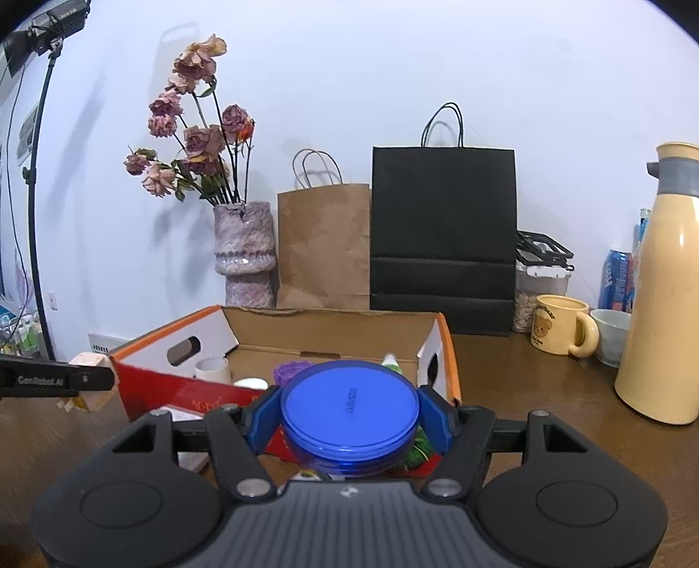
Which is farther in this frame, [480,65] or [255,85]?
[255,85]

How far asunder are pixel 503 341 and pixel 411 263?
0.683 feet

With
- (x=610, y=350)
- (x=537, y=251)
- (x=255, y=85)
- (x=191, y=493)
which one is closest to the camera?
(x=191, y=493)

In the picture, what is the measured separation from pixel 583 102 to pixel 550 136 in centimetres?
14.0

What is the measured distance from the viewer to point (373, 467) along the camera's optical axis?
10.7 cm

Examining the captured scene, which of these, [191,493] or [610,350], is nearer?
[191,493]

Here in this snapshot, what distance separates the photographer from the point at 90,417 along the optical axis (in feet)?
0.911

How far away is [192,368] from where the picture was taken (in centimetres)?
38.5

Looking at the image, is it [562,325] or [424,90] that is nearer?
[562,325]

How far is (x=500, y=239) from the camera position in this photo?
0.498 meters

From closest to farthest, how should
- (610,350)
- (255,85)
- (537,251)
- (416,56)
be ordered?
(610,350) → (537,251) → (416,56) → (255,85)

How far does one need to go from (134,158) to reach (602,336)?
3.261 ft

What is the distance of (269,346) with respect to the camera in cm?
48.5

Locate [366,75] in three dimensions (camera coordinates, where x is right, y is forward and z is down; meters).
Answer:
(0.035, 0.570, -0.529)

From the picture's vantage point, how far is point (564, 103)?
1.555 ft

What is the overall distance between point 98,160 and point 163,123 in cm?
60.4

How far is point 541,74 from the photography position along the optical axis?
467 millimetres

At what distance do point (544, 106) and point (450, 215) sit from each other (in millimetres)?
369

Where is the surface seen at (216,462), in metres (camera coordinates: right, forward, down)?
(-0.031, 0.064, 0.034)

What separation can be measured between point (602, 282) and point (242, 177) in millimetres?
872

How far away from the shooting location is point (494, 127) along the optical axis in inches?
21.30

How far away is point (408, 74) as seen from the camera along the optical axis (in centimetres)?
54.9

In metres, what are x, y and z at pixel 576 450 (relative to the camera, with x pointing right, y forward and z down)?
(0.059, 0.064, 0.035)
